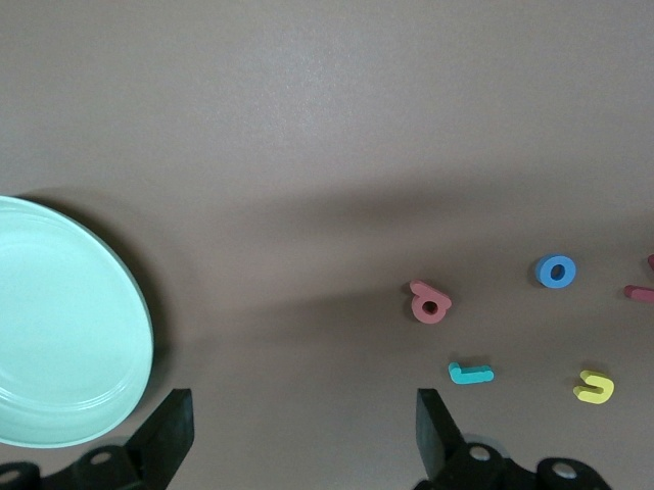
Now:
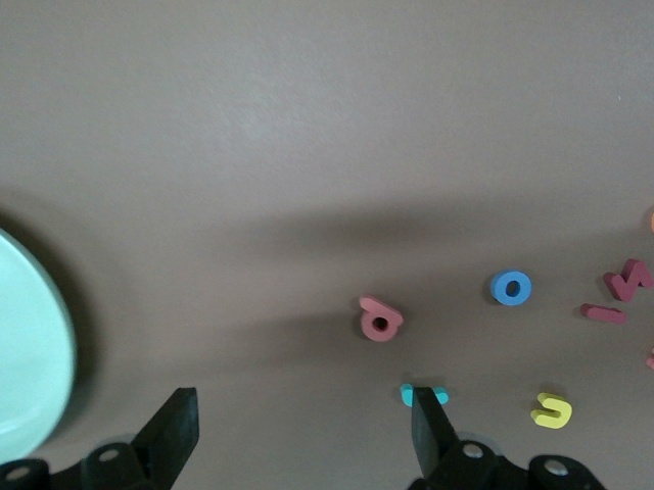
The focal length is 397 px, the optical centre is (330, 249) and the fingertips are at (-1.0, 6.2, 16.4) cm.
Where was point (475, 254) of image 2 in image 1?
[521, 240]
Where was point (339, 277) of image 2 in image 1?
[391, 263]
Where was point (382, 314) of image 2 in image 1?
[431, 298]
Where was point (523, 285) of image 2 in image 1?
[568, 268]
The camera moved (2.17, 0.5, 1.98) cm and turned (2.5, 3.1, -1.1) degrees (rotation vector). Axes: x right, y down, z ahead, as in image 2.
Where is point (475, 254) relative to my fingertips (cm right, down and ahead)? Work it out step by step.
Match in image 1: (521, 240)
Lens distortion: small
Without the rotation = (521, 240) rotated by (-2.5, -3.1, 1.1) degrees = (495, 261)
Disparity in x = 495 - 475 = 20 px
Pixels from centre = 495 - 330 = 165 px
Depth = (focal length * move right - pixels from centre * move ahead) / disparity = (397 * 2.17 - 165 * 1.98) / 20 = (861.49 - 326.7) / 20 = 534.79 / 20 = 26.7 cm
Right of the camera = (x - centre x) * depth / focal length = (475 - 330) * 26.7 / 397 = 9.8 cm
Down from the camera = (y - centre y) * depth / focal length = (254 - 249) * 26.7 / 397 = 0.3 cm
Offset = (right, down, depth) - fingertips = (9.8, 0.3, 26.7) - (-1.0, 6.2, 16.4) = (10.8, -5.9, 10.3) cm
Between the fingers? no
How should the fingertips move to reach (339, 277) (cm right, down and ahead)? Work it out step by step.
Match in image 1: (391, 263)
Lens distortion: small
Without the rotation = (391, 263) rotated by (-2.5, -3.1, 1.1) degrees = (369, 281)
Disparity in x = 369 - 339 = 30 px
Pixels from centre = 369 - 330 = 39 px
Depth = (focal length * move right - pixels from centre * move ahead) / disparity = (397 * 2.17 - 39 * 1.98) / 30 = (861.49 - 77.22) / 30 = 784.27 / 30 = 26.1 cm
Right of the camera = (x - centre x) * depth / focal length = (339 - 330) * 26.1 / 397 = 0.6 cm
Down from the camera = (y - centre y) * depth / focal length = (277 - 249) * 26.1 / 397 = 1.8 cm
Offset = (right, down, depth) - fingertips = (0.6, 1.8, 26.1) - (-1.0, 6.2, 16.4) = (1.6, -4.4, 9.7) cm
Between the fingers? no
